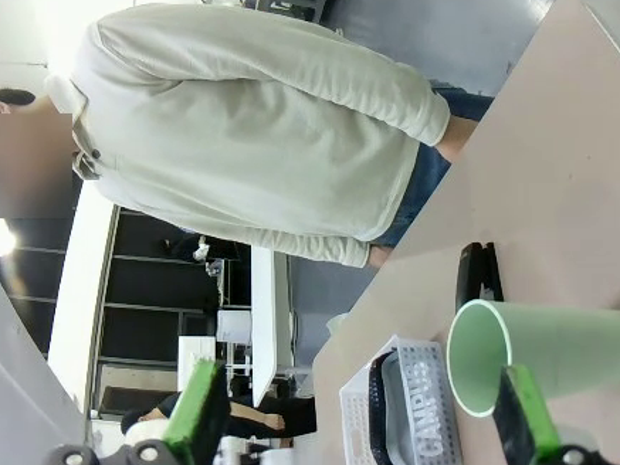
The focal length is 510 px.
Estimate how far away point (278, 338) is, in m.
2.110
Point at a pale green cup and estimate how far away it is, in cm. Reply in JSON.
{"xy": [544, 355], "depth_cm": 33.1}
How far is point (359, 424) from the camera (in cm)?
88.6
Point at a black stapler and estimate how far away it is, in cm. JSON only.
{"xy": [480, 277], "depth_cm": 59.0}
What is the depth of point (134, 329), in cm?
546.2
